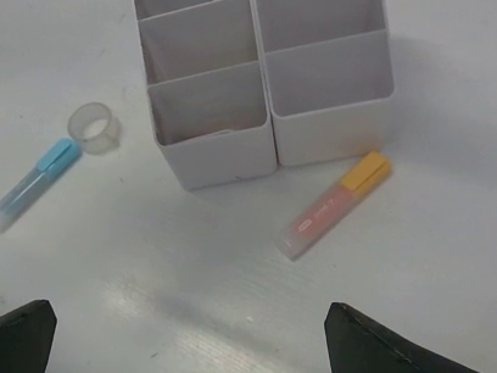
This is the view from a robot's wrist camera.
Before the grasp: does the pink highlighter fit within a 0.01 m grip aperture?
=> No.
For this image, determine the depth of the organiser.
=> Approx. 0.38 m.
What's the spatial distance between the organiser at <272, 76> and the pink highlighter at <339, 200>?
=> Approx. 0.11 m.
